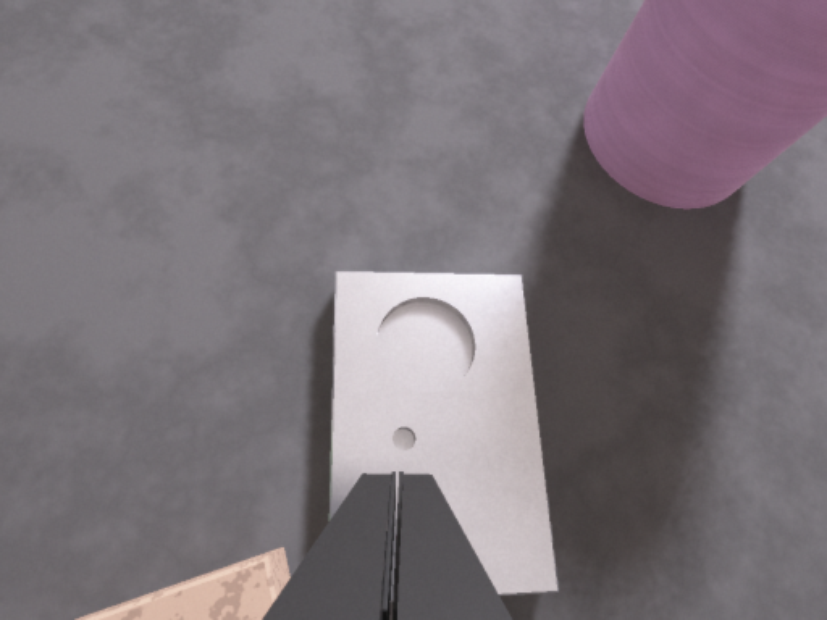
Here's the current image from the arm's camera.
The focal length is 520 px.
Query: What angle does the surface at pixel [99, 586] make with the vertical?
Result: About 90°.
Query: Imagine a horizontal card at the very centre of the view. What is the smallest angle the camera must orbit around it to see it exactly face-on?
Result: About 22°.
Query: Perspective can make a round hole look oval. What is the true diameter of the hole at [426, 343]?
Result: About 1 inch.
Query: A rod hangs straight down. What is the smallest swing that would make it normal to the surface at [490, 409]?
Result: About 0°.
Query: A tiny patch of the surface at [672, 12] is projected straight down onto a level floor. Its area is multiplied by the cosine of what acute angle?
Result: About 90°.
